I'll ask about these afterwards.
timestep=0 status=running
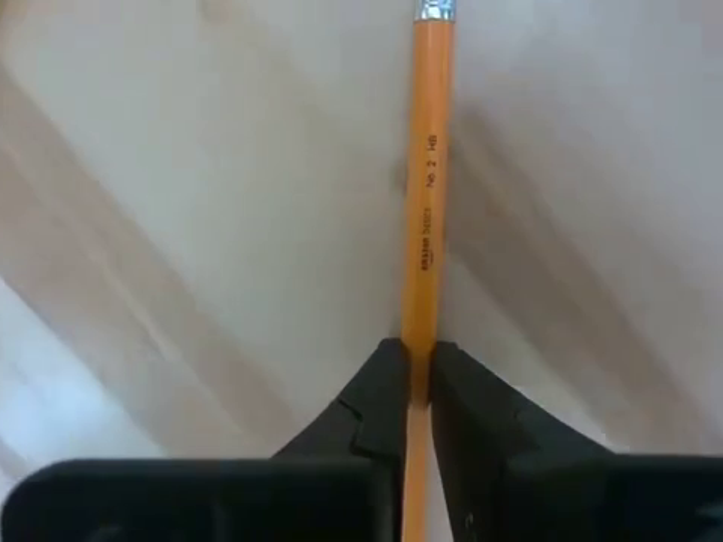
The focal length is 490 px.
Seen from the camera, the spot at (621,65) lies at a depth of 3.7 inches.
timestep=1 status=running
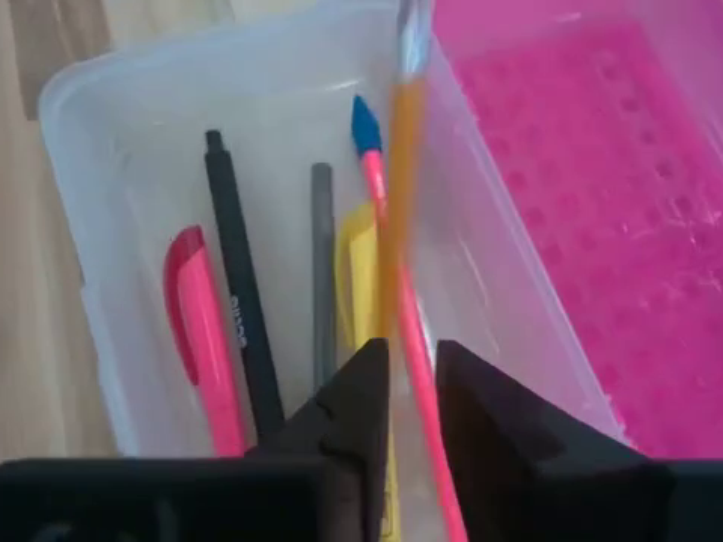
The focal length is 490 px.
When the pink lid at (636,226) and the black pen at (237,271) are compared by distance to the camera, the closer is the black pen.
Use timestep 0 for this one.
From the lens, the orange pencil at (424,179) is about 3.9 inches away.
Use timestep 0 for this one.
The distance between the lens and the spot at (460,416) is 2.9 inches.
